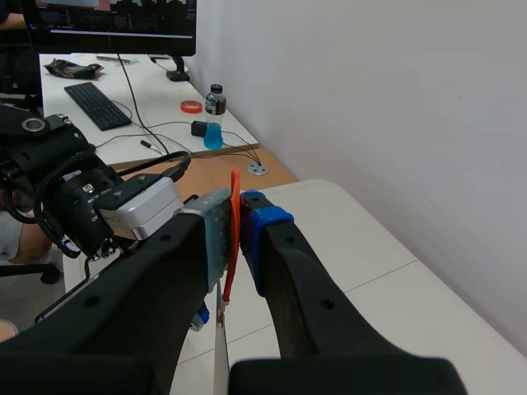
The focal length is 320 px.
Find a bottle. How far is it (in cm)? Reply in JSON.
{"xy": [216, 102], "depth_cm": 105.1}
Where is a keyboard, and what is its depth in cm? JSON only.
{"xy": [104, 114], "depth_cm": 118.8}
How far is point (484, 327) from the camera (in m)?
0.493
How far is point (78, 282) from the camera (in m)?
0.438
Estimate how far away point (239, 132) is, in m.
1.281
